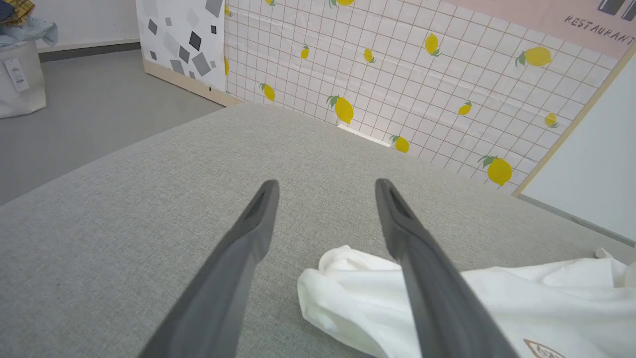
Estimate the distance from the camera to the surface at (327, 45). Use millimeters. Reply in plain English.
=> Looking through the camera, the surface at (327, 45) is about 867 mm away.
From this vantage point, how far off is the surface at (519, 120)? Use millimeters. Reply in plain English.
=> The surface at (519, 120) is at a depth of 739 mm.
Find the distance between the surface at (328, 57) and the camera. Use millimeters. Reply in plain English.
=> From where the picture was taken, the surface at (328, 57) is about 888 mm away.
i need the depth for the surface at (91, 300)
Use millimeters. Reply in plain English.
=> The surface at (91, 300) lies at roughly 163 mm from the camera.
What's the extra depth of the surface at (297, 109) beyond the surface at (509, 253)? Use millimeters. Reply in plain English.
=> The difference in camera distance, the surface at (297, 109) minus the surface at (509, 253), is 777 mm.
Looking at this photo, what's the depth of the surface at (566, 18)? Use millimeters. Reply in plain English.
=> From where the picture was taken, the surface at (566, 18) is about 591 mm away.
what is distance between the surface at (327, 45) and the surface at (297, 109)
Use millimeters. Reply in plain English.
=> The Euclidean distance from the surface at (327, 45) to the surface at (297, 109) measures 282 mm.
